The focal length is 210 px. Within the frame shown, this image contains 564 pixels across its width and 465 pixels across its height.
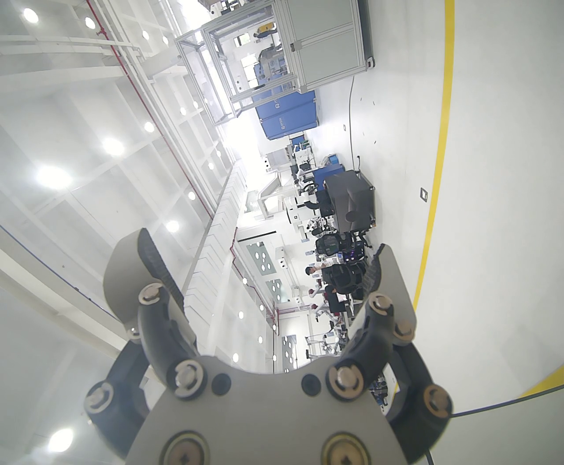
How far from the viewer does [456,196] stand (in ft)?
4.24

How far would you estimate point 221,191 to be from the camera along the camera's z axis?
7.26m

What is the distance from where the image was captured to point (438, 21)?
98.8cm

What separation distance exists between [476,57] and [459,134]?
39.0cm

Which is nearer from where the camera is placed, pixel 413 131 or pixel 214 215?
pixel 413 131

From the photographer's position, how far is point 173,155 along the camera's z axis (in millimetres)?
5712

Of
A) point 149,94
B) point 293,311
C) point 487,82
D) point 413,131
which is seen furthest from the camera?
point 293,311

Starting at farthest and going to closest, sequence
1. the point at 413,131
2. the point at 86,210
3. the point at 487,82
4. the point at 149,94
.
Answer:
the point at 149,94 > the point at 86,210 > the point at 413,131 > the point at 487,82

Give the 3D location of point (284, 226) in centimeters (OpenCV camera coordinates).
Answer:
(42.2, -25.2, 650.2)

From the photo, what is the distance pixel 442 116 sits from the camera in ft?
4.03

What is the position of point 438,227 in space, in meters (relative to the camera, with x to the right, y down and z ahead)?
(1.307, -0.054, 1.595)

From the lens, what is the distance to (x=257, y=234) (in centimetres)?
674.5

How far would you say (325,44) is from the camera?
71.75 inches

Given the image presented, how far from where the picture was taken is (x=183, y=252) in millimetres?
5705

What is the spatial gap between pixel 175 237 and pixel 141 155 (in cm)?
207.7

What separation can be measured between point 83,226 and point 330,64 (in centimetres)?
428.6

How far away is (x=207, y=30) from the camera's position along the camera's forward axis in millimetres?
1816

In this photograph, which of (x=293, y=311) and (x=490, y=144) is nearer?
(x=490, y=144)

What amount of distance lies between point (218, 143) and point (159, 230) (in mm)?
4138

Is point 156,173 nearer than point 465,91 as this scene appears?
No

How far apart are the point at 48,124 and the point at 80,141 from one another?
519 millimetres

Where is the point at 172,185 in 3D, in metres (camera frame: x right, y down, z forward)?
(-2.676, -1.334, 5.668)

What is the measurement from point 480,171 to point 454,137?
28.2 cm
